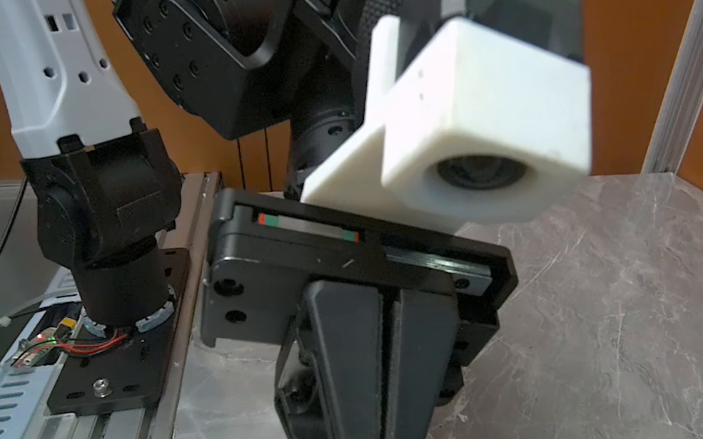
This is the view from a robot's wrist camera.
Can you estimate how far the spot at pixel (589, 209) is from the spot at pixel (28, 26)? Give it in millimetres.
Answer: 597 millimetres
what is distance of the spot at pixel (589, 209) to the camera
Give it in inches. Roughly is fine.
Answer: 24 inches
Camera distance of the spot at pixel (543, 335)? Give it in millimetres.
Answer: 403 millimetres
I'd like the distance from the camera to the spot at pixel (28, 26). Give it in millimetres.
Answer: 312 millimetres
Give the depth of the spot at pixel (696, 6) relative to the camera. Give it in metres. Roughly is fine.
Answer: 0.70 metres
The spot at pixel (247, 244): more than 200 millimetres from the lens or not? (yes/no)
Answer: no
